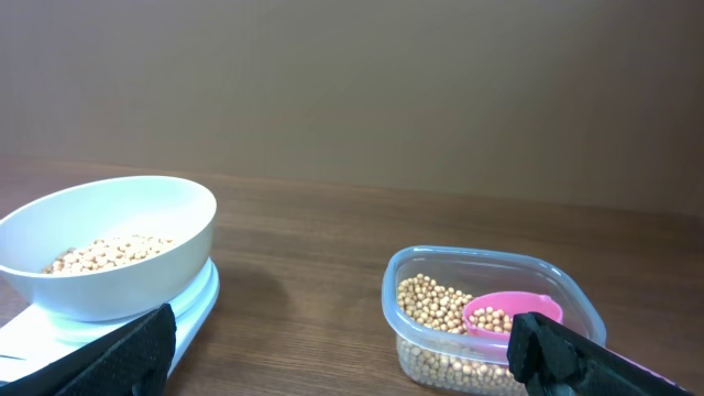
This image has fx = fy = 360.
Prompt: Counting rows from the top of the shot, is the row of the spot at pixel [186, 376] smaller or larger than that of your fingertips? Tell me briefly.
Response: The row number is larger for the spot at pixel [186, 376].

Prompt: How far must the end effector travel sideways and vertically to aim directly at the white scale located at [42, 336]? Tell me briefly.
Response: Approximately 24.7 centimetres to the left and 14.9 centimetres down.

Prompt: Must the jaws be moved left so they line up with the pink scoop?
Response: No.

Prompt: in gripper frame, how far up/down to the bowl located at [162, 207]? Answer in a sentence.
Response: The up/down offset of the bowl located at [162, 207] from the tool axis, in the tool frame, is 9.5 centimetres down.

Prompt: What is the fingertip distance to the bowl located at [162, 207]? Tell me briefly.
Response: Approximately 34.7 centimetres.

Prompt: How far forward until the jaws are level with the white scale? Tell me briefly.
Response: About 13.9 centimetres along the axis.

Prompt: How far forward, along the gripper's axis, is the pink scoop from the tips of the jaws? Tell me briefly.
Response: Still 17.3 centimetres.

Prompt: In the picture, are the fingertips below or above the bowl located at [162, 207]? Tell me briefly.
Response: In the picture, the fingertips are below the bowl located at [162, 207].

